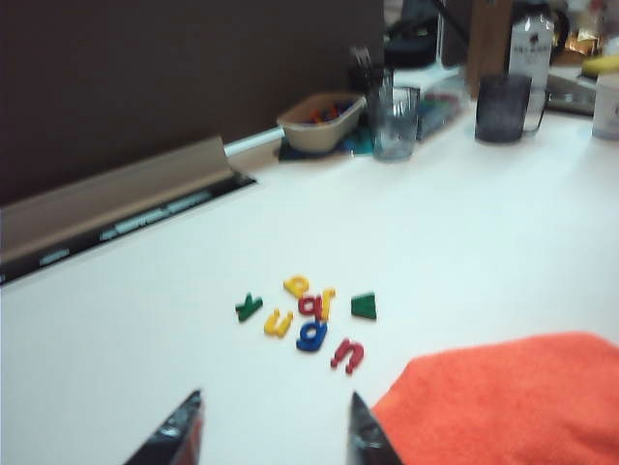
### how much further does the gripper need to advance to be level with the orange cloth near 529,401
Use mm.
141 mm

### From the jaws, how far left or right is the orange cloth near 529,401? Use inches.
right: 6 in

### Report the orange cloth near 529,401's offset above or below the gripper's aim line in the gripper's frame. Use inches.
down: 6 in

